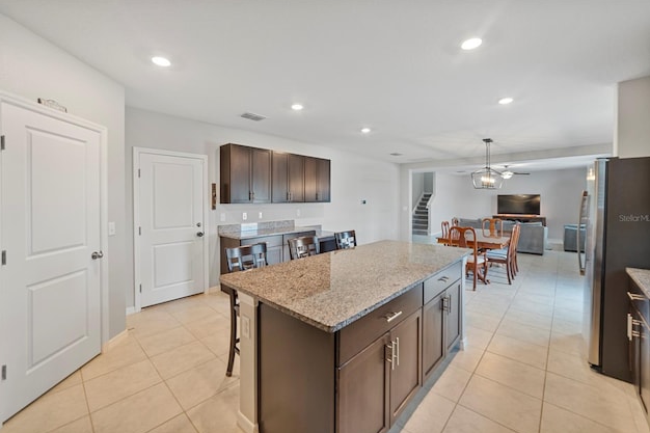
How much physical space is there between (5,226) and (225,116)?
99.9 inches

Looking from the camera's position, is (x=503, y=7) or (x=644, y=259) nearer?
(x=503, y=7)

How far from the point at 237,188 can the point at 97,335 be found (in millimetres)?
2300

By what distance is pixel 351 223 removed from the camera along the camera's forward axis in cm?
669

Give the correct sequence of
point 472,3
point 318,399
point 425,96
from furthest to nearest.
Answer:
point 425,96
point 472,3
point 318,399

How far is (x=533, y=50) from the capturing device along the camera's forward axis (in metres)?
2.13

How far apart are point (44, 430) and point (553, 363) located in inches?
147

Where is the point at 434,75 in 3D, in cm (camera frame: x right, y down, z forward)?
(98, -126, 256)

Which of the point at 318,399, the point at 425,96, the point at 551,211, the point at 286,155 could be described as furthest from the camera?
the point at 551,211

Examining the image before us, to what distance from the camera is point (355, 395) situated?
1313mm

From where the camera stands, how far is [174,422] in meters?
1.79

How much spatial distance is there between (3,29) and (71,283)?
178cm

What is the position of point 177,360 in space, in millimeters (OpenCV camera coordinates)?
(-1289, 1257, 2462)

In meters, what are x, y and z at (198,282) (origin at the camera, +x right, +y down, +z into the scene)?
(-1.82, 0.96, 4.09)

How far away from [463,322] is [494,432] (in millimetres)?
1018

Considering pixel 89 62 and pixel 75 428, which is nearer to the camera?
pixel 75 428

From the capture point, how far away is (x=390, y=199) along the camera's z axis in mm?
8065

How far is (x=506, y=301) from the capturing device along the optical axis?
12.9 ft

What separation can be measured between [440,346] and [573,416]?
0.85 meters

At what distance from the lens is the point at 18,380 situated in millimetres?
1852

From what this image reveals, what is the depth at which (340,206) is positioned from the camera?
20.9ft

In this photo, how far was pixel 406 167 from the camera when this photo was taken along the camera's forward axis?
821 cm

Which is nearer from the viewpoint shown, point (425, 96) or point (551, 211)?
point (425, 96)
